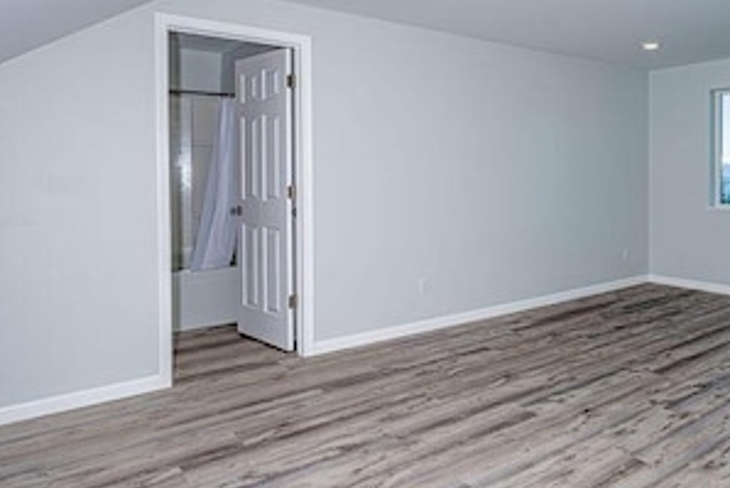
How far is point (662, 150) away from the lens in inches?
228

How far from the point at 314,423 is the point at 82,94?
2.12 m

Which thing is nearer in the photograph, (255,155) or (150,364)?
(150,364)

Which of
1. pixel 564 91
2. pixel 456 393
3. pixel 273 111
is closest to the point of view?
pixel 456 393

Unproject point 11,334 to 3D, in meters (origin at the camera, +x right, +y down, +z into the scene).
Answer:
(-1.67, 0.43, 3.58)

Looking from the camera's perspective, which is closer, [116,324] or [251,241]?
[116,324]

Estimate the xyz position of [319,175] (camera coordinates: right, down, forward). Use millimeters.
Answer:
(-246, -483, 4284)

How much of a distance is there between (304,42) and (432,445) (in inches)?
106

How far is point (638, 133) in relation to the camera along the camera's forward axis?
5836 millimetres

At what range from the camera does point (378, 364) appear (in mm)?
4078

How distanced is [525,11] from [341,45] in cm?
129

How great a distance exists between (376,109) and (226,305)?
2.18m

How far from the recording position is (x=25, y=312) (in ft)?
11.8

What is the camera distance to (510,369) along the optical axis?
149 inches

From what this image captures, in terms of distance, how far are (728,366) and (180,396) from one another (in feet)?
10.8

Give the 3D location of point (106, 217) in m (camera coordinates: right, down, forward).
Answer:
(-1.32, -0.17, 3.74)

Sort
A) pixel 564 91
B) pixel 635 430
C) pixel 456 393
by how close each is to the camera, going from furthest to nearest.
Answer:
pixel 564 91, pixel 456 393, pixel 635 430

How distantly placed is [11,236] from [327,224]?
1.68m

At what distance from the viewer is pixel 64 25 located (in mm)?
3136

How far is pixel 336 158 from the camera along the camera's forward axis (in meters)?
4.32

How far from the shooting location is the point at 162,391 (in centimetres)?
390

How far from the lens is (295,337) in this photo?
175 inches

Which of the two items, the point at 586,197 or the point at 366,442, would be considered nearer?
the point at 366,442
